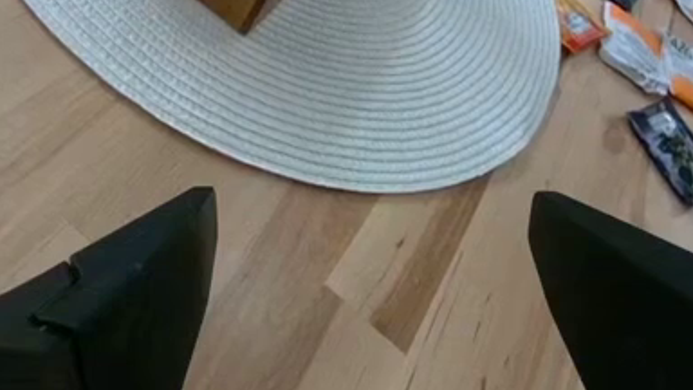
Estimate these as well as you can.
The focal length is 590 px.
Tell me how much farther the gripper must advance to line up with the dark packet near <686, 168>. Roughly is fine. 27 cm
Sideways distance, fingertips to the dark packet near <686, 168>? Roughly is fine. right: 23 cm
